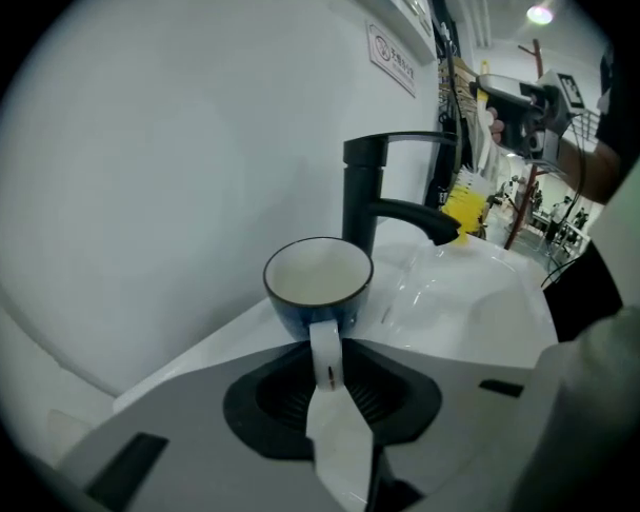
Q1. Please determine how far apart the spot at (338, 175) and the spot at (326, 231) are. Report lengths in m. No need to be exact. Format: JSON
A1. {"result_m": 0.10}

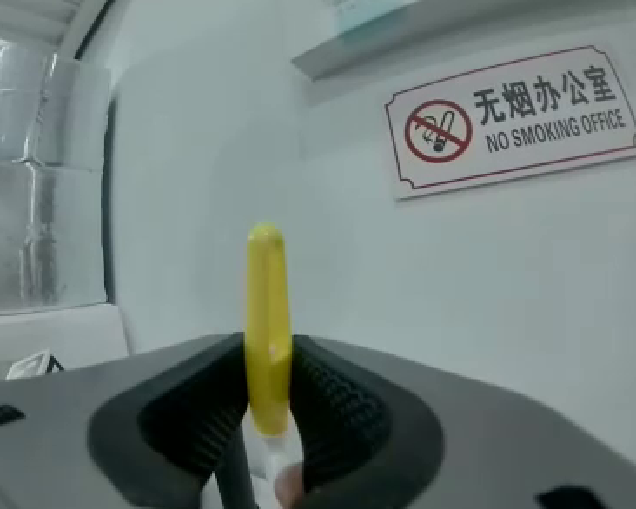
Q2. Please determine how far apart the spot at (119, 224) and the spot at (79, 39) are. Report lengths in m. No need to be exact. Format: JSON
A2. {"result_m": 1.50}

